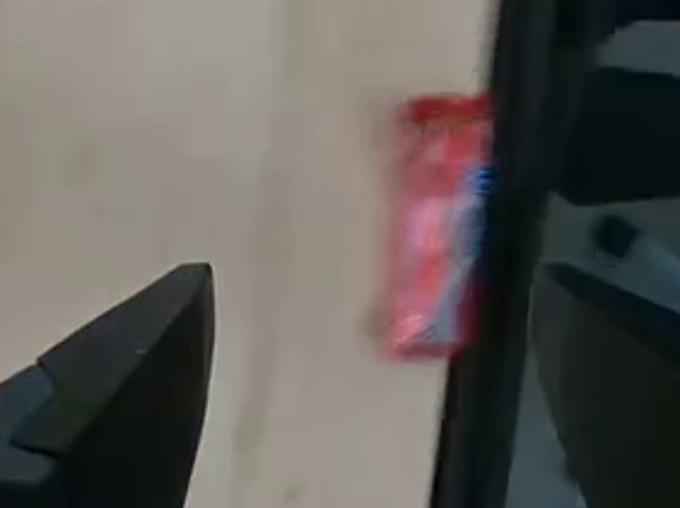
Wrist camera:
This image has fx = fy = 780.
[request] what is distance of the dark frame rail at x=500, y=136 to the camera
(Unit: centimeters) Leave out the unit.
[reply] 19.0
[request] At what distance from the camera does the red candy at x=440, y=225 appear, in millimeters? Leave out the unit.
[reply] 188
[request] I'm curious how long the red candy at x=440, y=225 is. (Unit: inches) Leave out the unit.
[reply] 2.5
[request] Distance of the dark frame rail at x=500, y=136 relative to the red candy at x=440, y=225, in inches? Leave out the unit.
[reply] 1.0
